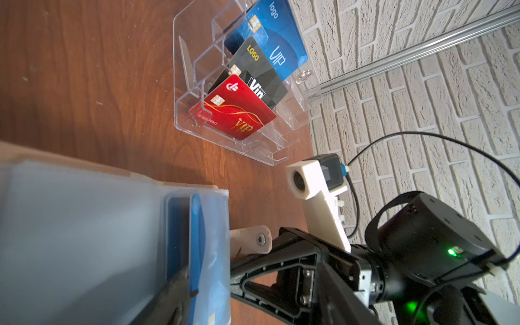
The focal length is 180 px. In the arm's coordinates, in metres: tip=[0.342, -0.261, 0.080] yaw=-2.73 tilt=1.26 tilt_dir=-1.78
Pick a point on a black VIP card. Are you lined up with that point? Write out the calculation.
Black VIP card: at (250, 64)
Spot straight below the gripper: (168, 267)
Gap right in the picture ≈ 0.002 m
Gap up in the picture ≈ 0.150 m
Picture right, in the arm's axes = (cos(yaw), sin(yaw)) = (cos(-2.73), sin(-2.73)) = (-0.916, -0.400)
Picture up, in the arm's axes = (-sin(yaw), cos(yaw)) = (0.400, -0.916)
Move = gap right · picture right + gap up · picture up = 0.002 · (-0.916, -0.400) + 0.150 · (0.400, -0.916) = (0.058, -0.138) m
Goal = tip + move = (0.342, -0.261) + (0.058, -0.138) = (0.400, -0.399) m
Distance to move = √(0.058² + (-0.138)²) = 0.150 m
Lined up (within 0.02 m)? 0.150 ≥ 0.02, so no
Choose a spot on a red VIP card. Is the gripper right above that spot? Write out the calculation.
Red VIP card: at (241, 112)
Spot straight below the gripper: (168, 267)
Gap right in the picture ≈ 0.029 m
Gap up in the picture ≈ 0.131 m
Picture right, in the arm's axes = (cos(yaw), sin(yaw)) = (cos(-2.73), sin(-2.73)) = (-0.916, -0.400)
Picture up, in the arm's axes = (-sin(yaw), cos(yaw)) = (0.400, -0.916)
Move = gap right · picture right + gap up · picture up = 0.029 · (-0.916, -0.400) + 0.131 · (0.400, -0.916) = (0.026, -0.132) m
Goal = tip + move = (0.342, -0.261) + (0.026, -0.132) = (0.368, -0.393) m
Distance to move = √(0.026² + (-0.132)²) = 0.135 m
Lined up (within 0.02 m)? 0.135 ≥ 0.02, so no
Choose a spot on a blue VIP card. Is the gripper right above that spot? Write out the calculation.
Blue VIP card: at (269, 24)
Spot straight below the gripper: (168, 267)
Gap right in the picture ≈ -0.001 m
Gap up in the picture ≈ 0.180 m
Picture right, in the arm's axes = (cos(yaw), sin(yaw)) = (cos(-2.73), sin(-2.73)) = (-0.916, -0.400)
Picture up, in the arm's axes = (-sin(yaw), cos(yaw)) = (0.400, -0.916)
Move = gap right · picture right + gap up · picture up = -0.001 · (-0.916, -0.400) + 0.180 · (0.400, -0.916) = (0.073, -0.164) m
Goal = tip + move = (0.342, -0.261) + (0.073, -0.164) = (0.415, -0.425) m
Distance to move = √(0.073² + (-0.164)²) = 0.180 m
Lined up (within 0.02 m)? 0.180 ≥ 0.02, so no
